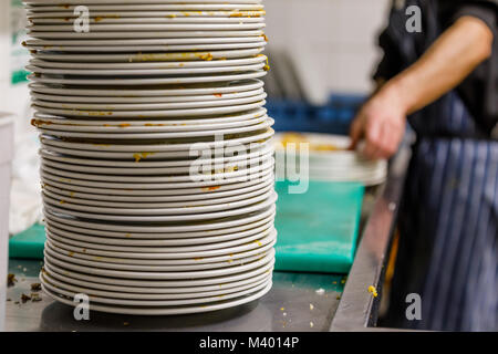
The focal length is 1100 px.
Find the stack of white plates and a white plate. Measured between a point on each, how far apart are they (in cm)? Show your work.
Stack of white plates: at (327, 159), depth ≈ 205.2 cm
White plate: at (147, 14), depth ≈ 126.2 cm
Offset in the image plane ≈ 30.3 cm
Depth offset = 205.2 − 126.2 = 79.0 cm
Total distance = √(offset in the image plane² + depth offset²) = √(30.3² + 79.0²) = 84.6 cm
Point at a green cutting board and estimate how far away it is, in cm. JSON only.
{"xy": [318, 227], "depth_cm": 168.7}
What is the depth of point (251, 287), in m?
1.35
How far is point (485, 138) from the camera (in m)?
2.16
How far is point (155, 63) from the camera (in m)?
1.27
